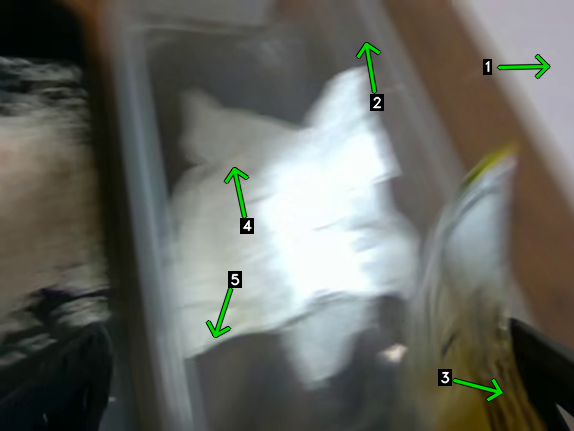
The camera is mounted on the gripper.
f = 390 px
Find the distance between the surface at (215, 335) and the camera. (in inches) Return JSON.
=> {"value_in": 7.7}
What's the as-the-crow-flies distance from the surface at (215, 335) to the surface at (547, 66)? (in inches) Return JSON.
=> {"value_in": 16.7}
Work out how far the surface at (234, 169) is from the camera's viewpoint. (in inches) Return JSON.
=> {"value_in": 9.3}
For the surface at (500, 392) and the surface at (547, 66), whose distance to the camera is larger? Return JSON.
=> {"value": "surface at (547, 66)"}
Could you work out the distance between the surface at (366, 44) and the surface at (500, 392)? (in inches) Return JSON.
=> {"value_in": 13.9}
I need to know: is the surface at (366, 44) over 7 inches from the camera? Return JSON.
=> {"value": true}
